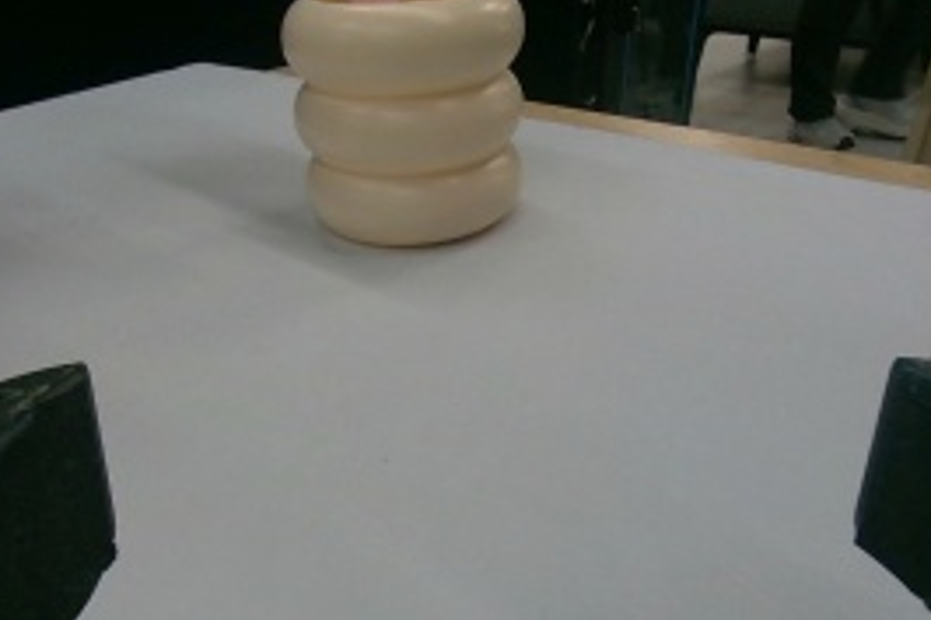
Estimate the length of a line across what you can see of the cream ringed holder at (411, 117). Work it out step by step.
Physical size ≈ 9.6 cm
Edges: (295, 115), (519, 115)
Size in the image = 519 - 295 = 224 px
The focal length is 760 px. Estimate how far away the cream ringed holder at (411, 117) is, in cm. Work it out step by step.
Depth = focal length · physical size / size in the image = 760 · 9.6 / 224 = 32.6 cm
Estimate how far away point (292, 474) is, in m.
0.221
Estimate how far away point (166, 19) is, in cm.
87.8
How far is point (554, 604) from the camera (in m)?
0.178
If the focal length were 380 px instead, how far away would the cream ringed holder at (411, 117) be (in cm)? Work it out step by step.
Depth = focal length · physical size / size in the image = 380 · 9.6 / 224 = 16.3 cm
